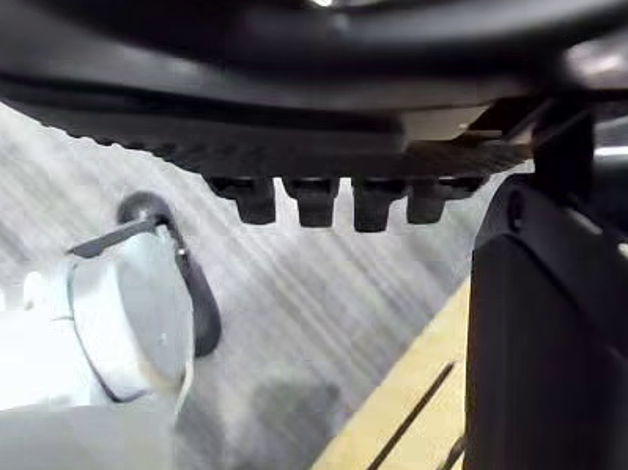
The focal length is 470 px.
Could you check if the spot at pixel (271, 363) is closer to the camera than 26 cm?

no

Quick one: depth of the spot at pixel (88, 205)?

56.2 cm

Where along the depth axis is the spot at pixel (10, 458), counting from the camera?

12.1 cm

